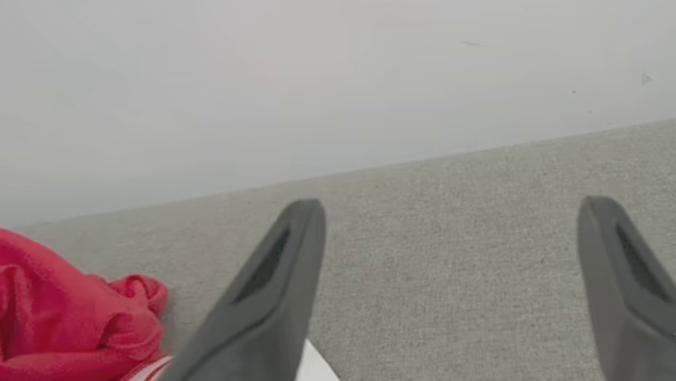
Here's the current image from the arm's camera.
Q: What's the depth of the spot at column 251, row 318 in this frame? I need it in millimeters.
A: Roughly 90mm from the viewpoint.
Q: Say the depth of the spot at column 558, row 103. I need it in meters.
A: Estimated at 0.546m.
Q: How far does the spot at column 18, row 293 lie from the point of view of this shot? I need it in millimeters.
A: About 290mm.
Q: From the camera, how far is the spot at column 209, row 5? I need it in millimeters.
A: It's 529mm away.
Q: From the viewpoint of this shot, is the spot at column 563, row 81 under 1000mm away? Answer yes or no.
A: yes
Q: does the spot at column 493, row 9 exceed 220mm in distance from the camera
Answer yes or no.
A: yes
